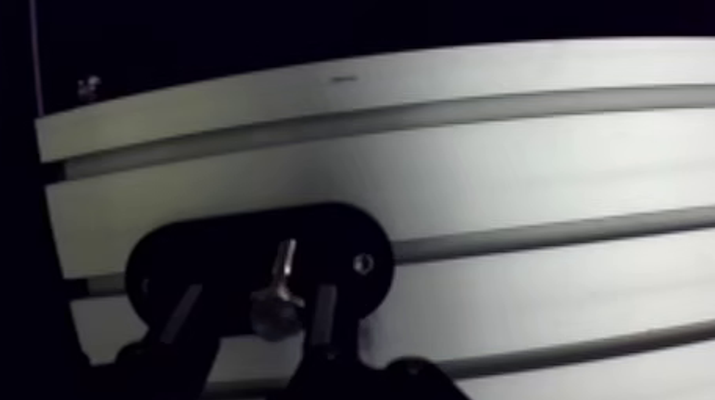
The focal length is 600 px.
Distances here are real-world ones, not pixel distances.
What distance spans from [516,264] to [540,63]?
7.7 cm

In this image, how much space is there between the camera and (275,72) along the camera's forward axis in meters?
0.219

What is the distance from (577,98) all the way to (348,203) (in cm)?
9.7

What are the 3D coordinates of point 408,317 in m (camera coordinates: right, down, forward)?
(0.020, 0.045, 0.228)

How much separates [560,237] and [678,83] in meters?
0.080

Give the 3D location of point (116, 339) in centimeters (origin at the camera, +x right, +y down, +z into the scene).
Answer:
(-10.2, 5.7, 23.5)

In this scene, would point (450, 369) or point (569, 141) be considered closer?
point (569, 141)

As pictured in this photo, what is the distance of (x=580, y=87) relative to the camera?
21.4 centimetres

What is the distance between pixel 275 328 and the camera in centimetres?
17.5

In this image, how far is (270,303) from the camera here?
176mm

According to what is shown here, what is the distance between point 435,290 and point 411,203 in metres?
0.035

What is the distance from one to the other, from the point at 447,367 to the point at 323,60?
0.132 metres

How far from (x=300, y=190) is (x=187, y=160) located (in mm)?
46

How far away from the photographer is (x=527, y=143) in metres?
0.218

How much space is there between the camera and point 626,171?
217 mm

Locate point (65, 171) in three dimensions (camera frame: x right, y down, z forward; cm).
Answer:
(-12.4, -1.4, 23.4)

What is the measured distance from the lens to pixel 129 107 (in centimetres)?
22.4

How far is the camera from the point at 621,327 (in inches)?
8.82

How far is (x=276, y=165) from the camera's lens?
0.732ft

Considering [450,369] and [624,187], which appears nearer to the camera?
[624,187]
